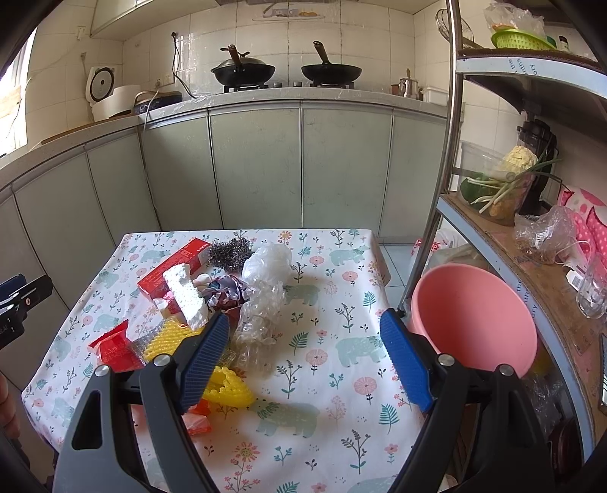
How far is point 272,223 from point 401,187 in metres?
0.66

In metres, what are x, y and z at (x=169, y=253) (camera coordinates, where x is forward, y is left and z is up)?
(0.382, 0.250, -0.006)

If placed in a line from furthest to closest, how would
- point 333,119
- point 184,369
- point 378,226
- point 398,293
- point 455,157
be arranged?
1. point 378,226
2. point 398,293
3. point 333,119
4. point 455,157
5. point 184,369

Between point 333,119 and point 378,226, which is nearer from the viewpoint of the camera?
point 333,119

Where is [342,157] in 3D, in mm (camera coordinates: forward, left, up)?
(958, -165, 406)

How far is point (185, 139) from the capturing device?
2.833 feet

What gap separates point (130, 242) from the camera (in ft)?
1.32

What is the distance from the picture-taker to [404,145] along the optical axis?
2.993 feet

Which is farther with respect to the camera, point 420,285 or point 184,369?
point 420,285

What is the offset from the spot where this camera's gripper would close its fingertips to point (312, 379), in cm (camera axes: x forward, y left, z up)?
(8.1, -0.7, -9.3)

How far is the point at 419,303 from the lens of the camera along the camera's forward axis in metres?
0.28

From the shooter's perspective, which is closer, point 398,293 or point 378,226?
point 398,293

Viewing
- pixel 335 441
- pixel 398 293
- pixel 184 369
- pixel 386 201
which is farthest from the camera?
pixel 386 201

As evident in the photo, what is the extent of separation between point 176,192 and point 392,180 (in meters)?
1.05

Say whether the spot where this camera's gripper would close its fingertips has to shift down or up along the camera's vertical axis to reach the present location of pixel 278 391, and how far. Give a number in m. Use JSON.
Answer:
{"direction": "down", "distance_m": 0.102}

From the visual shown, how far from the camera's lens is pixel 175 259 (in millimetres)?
327

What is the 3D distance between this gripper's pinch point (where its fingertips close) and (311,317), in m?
0.16

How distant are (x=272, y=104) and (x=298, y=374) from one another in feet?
3.10

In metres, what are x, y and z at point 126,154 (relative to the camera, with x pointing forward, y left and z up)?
(0.748, 0.790, 0.430)

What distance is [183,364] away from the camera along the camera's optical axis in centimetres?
7.0

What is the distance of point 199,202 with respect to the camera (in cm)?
105.0

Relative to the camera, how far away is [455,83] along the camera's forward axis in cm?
37.8

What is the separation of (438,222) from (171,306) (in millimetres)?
676

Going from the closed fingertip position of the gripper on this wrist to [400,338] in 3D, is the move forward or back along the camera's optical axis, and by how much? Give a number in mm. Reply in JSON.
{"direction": "back", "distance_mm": 40}

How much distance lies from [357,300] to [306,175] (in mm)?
812

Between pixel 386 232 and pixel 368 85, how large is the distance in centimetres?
97.3

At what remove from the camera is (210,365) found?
0.09 m
